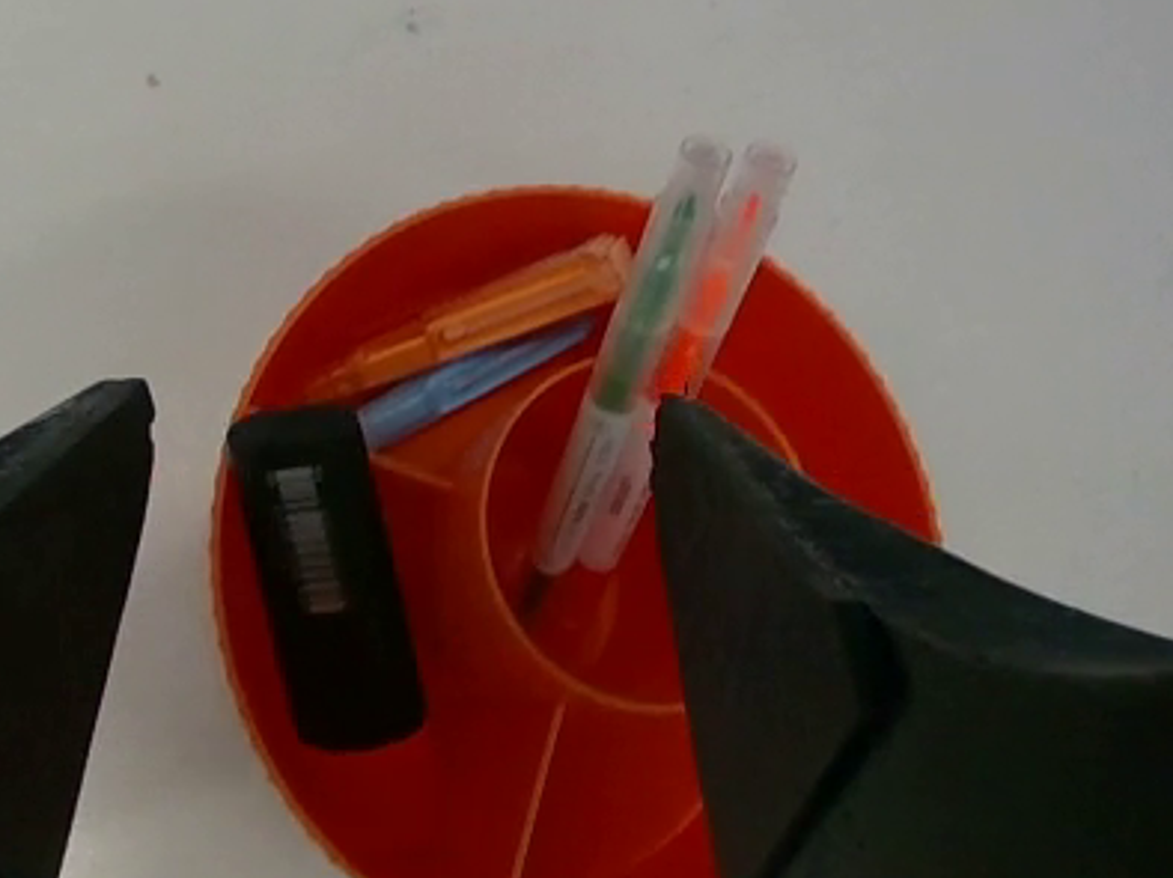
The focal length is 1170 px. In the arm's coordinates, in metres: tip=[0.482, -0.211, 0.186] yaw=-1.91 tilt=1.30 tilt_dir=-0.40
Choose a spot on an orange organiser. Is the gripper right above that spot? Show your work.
Orange organiser: pixel (483, 828)
Spot straight below the gripper: (321, 527)
Error right in the picture ≈ 0.034 m
Error up in the picture ≈ -0.049 m
Picture right, in the arm's axes = (cos(yaw), sin(yaw)) = (cos(-1.91), sin(-1.91)) = (-0.333, -0.943)
Picture up, in the arm's axes = (-sin(yaw), cos(yaw)) = (0.943, -0.333)
Move = error right · picture right + error up · picture up = 0.034 · (-0.333, -0.943) + (-0.049) · (0.943, -0.333) = (-0.058, -0.016) m
Target = tip + move = (0.482, -0.211) + (-0.058, -0.016) = (0.424, -0.227) m
Distance to move = √((-0.058)² + (-0.016)²) = 0.060 m
Lined up (within 0.02 m)? 0.060 ≥ 0.02, so no
